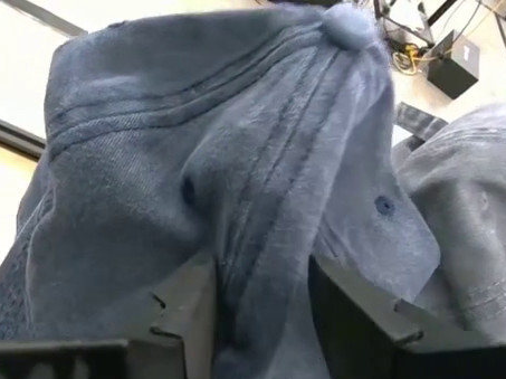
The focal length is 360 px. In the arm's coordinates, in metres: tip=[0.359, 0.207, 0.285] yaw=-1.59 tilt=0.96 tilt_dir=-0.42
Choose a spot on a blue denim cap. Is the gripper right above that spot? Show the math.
Blue denim cap: at (220, 113)
Where the gripper would land: (267, 267)
Offset right in the picture: about -0.021 m
Offset up in the picture: about 0.047 m
Picture right, in the arm's axes = (cos(yaw), sin(yaw)) = (cos(-1.59), sin(-1.59)) = (-0.019, -1.000)
Picture up, in the arm's axes = (-sin(yaw), cos(yaw)) = (1.000, -0.019)
Move = offset right * picture right + offset up * picture up = -0.021 * (-0.019, -1.000) + 0.047 * (1.000, -0.019) = (0.047, 0.020) m
Target = tip + move = (0.359, 0.207) + (0.047, 0.020) = (0.406, 0.227) m
Length of the move = sqrt(0.047^2 + 0.020^2) = 0.051 m
Lined up (within 0.02 m)? 0.051 >= 0.02, so no
